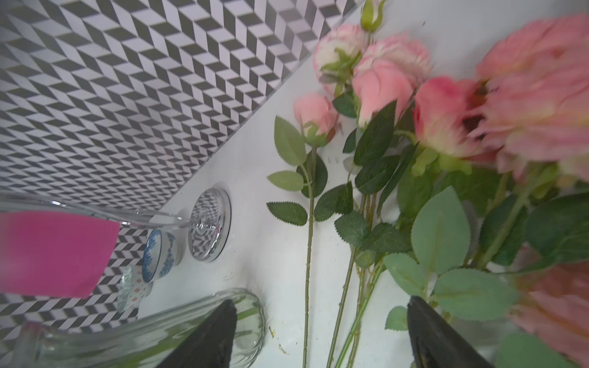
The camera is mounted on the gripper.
Is the point at 149,261 nearer the camera than the point at 353,34 is? (Y/N)
Answer:
N
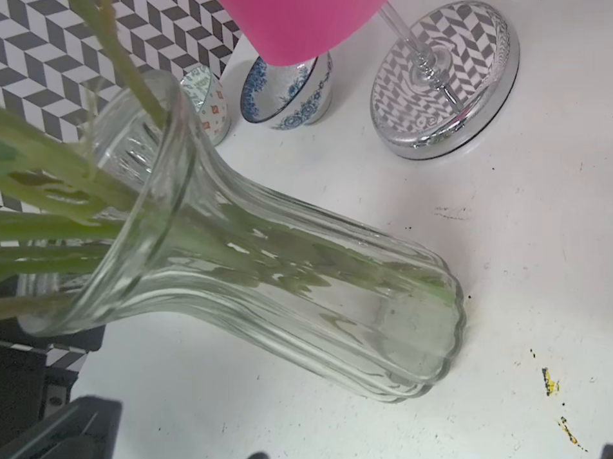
Is the point at 246,418 nearer the camera than the point at 583,178 is? (Y/N)
Answer:
N
